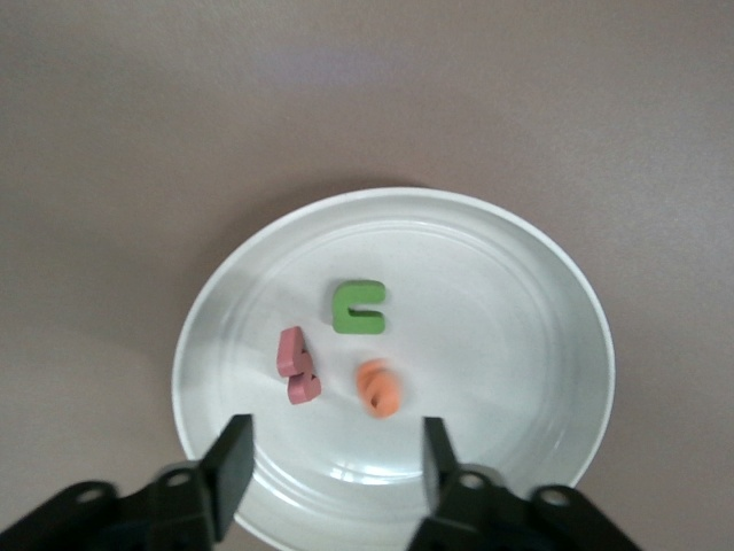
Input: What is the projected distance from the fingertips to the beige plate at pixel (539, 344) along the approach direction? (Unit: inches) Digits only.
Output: 2.0
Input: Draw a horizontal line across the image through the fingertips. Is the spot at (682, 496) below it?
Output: yes
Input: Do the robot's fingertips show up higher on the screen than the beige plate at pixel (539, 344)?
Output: no
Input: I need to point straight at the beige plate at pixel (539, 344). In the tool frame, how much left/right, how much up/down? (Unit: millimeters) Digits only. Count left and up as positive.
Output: -93, 22
